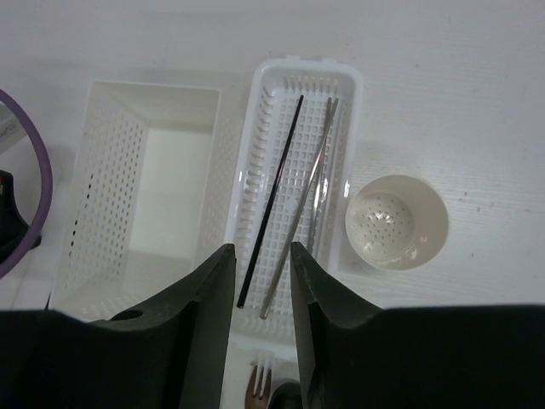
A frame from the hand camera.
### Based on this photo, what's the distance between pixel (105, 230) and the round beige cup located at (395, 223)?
Roughly 11.2 in

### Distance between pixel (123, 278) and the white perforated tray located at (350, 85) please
Roughly 12.2 in

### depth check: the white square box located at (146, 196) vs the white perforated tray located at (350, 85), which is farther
The white square box

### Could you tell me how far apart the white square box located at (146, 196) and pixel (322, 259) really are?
Roughly 8.0 in

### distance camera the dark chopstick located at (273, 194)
Roughly 13.5 in

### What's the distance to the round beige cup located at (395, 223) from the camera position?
Roughly 13.0 in

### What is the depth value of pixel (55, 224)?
Roughly 15.3 in

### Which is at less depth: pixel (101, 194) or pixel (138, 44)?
Pixel (101, 194)

